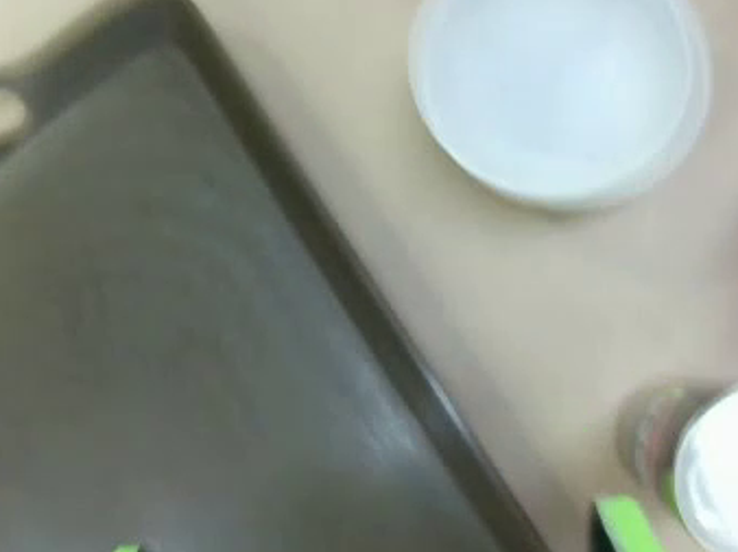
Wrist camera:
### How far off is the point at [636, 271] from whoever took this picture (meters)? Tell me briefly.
The z-distance from the camera to the point at [636, 271] is 0.323 metres.

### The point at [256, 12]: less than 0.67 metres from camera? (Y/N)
Y

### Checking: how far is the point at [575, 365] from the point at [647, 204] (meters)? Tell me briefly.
The estimated distance from the point at [647, 204] to the point at [575, 365] is 0.076 metres.

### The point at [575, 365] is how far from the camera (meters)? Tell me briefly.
In this image, the depth of the point at [575, 365] is roughly 0.324 metres.

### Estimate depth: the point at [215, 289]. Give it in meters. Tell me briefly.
The camera sees the point at [215, 289] at a depth of 0.346 metres.

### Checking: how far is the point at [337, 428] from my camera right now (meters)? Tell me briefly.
In this image, the depth of the point at [337, 428] is roughly 0.332 metres.

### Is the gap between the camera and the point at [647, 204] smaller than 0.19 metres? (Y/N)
N

